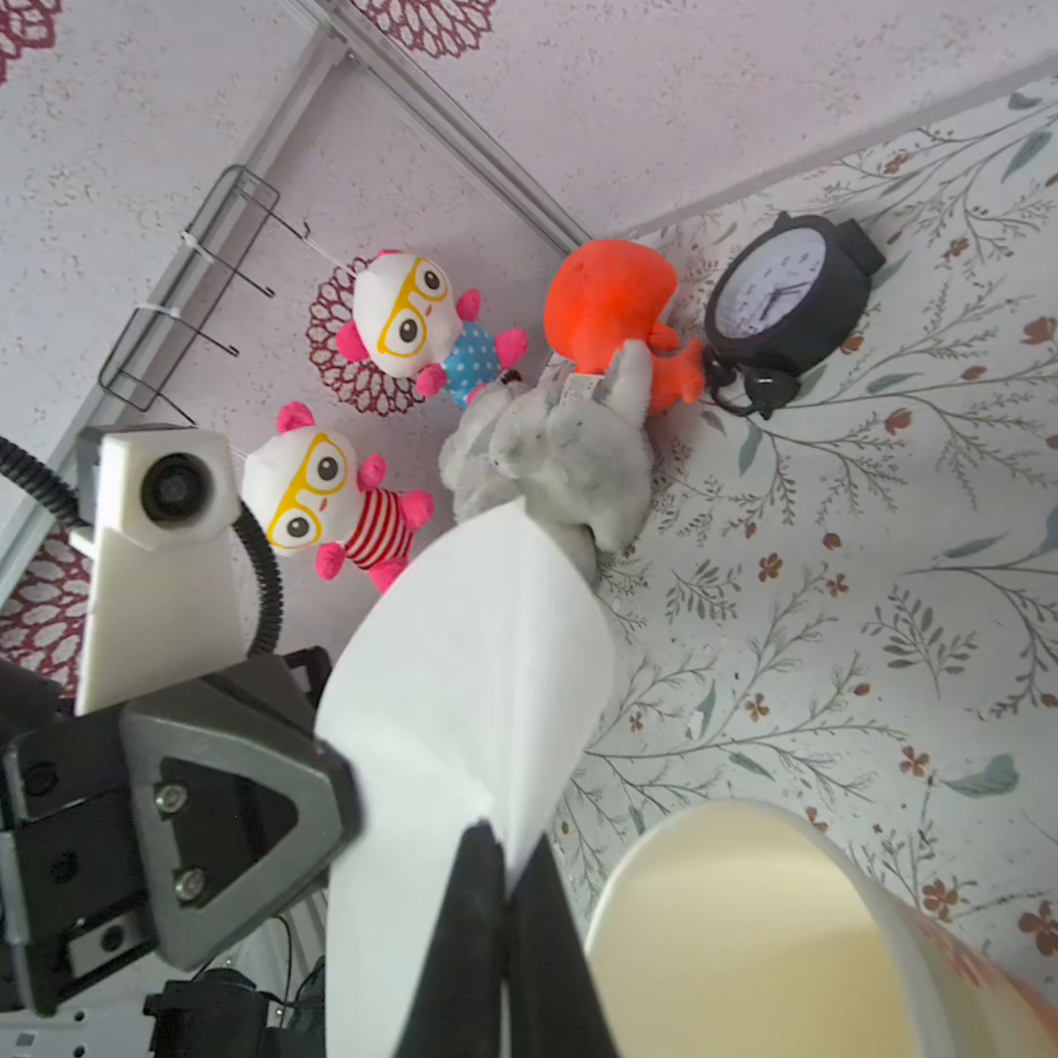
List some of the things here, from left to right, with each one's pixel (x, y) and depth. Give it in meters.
- metal hook rack: [230, 219], 0.676 m
- plush doll with glasses: [306, 486], 0.636 m
- plush doll with glasses: [409, 320], 0.692 m
- gray plush toy: [575, 447], 0.481 m
- orange plush toy: [606, 295], 0.571 m
- black alarm clock: [802, 287], 0.450 m

